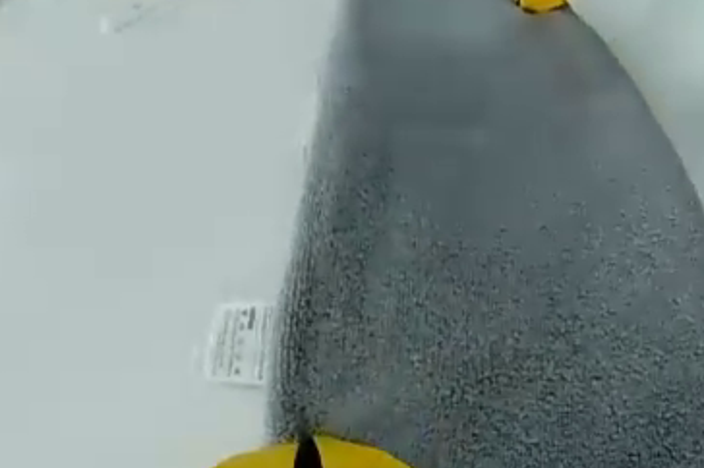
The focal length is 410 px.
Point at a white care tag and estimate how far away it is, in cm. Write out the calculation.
Location: (236, 343)
Edges: (232, 384), (244, 303)
Size in the image = √((244 − 232)² + (384 − 303)²) = 82 px
Physical size ≈ 3.0 cm
Depth = focal length × physical size / size in the image = 410 × 3.0 / 82 = 15.0 cm
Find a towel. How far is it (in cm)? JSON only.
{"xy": [496, 231], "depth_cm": 13.9}
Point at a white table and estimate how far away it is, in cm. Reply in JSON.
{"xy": [51, 211], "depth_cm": 19.1}
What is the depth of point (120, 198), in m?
0.188
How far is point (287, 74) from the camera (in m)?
0.221
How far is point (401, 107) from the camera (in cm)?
17.2
